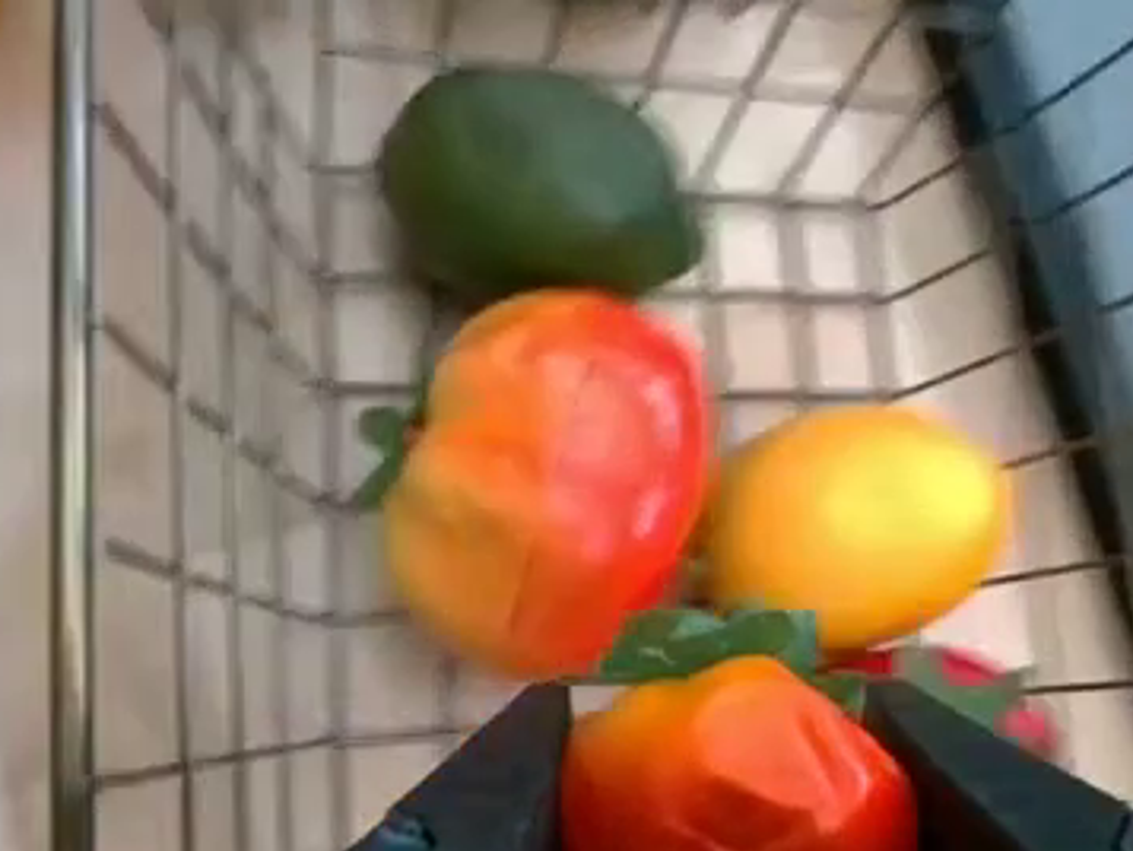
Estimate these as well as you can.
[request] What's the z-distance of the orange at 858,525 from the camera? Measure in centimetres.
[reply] 23.0 centimetres.
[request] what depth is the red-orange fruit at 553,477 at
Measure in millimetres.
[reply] 189 millimetres.
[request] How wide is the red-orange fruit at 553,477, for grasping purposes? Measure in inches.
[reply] 2.2 inches.
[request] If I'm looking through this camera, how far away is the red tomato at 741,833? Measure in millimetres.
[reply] 82 millimetres.
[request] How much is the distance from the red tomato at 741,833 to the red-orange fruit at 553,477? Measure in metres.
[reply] 0.115 metres.
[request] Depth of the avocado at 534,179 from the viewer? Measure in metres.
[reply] 0.224 metres.
